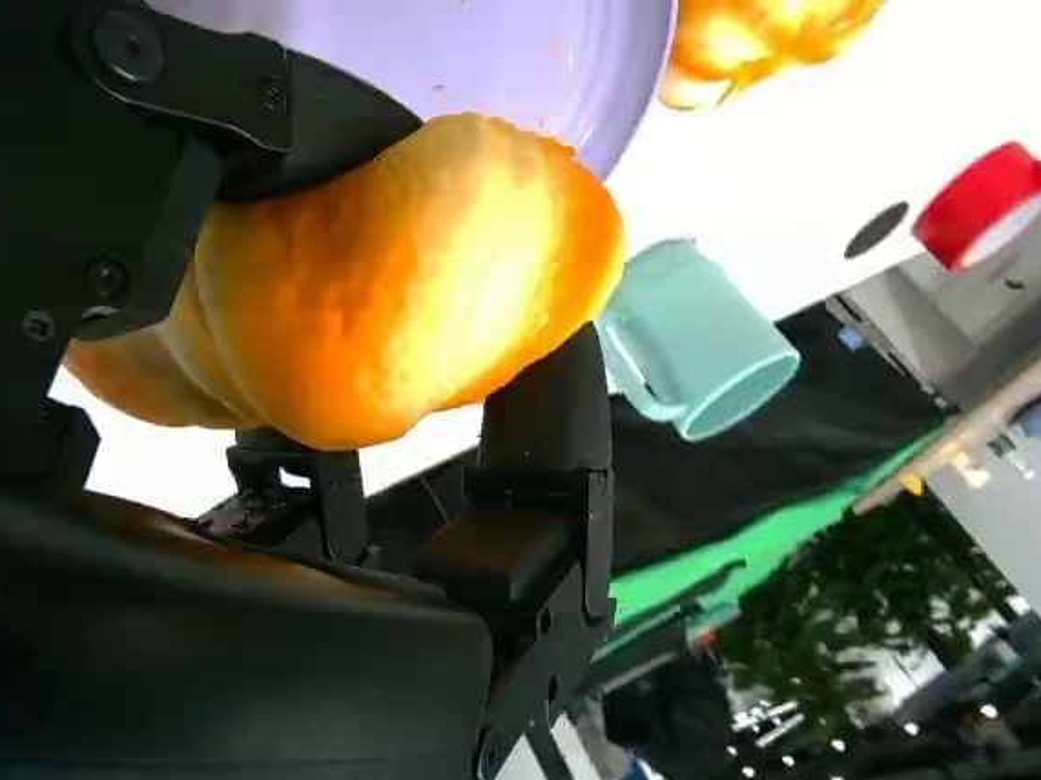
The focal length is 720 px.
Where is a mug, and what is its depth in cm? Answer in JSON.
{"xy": [693, 354], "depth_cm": 37.7}
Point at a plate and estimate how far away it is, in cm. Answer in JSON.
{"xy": [567, 68], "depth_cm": 25.2}
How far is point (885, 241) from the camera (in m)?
0.570
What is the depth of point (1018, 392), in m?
1.623
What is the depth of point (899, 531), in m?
3.608
